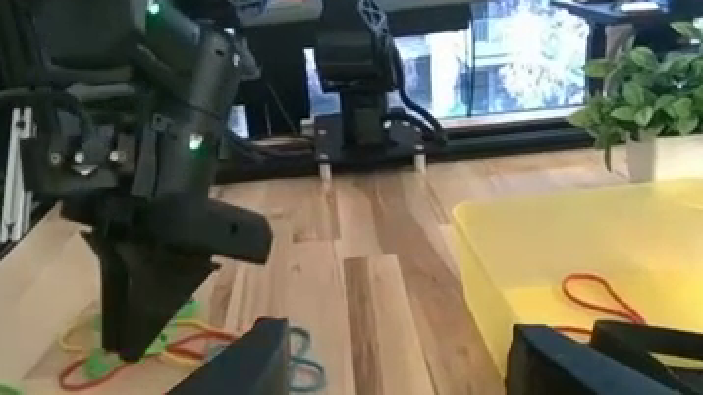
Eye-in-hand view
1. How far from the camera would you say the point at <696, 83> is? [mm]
That's 507mm.
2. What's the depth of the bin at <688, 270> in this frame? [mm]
The bin at <688, 270> sits about 454mm away.
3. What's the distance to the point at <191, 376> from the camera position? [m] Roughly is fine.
Roughly 0.08m from the viewpoint.
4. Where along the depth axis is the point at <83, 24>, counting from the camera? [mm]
Depth: 333mm.
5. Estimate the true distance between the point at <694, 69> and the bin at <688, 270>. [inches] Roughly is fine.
Estimated: 7in.
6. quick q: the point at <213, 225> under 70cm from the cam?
yes
